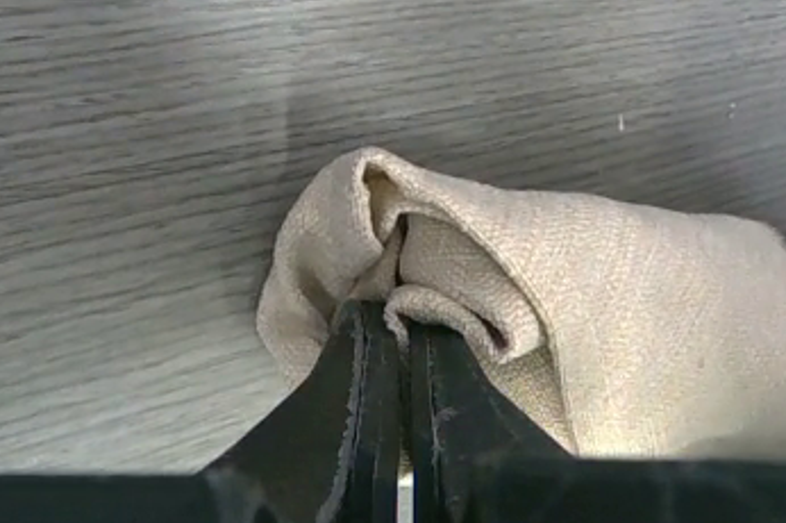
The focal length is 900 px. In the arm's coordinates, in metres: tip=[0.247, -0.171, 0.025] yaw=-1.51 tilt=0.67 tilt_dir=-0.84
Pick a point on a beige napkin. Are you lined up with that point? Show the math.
Beige napkin: pixel (648, 330)
Where the gripper would land, going straight down: (352, 280)
Error right in the picture ~ 0.041 m
Error up in the picture ~ -0.005 m
Picture right, in the arm's axes = (cos(yaw), sin(yaw)) = (cos(-1.51), sin(-1.51)) = (0.061, -0.998)
Picture up, in the arm's axes = (-sin(yaw), cos(yaw)) = (0.998, 0.061)
Move = error right * picture right + error up * picture up = 0.041 * (0.061, -0.998) + (-0.005) * (0.998, 0.061) = (-0.002, -0.041) m
New position = tip + move = (0.247, -0.171) + (-0.002, -0.041) = (0.245, -0.212) m
Distance to move = sqrt((-0.002)**2 + (-0.041)**2) = 0.041 m
Lined up (within 0.02 m)? 0.041 >= 0.02, so no
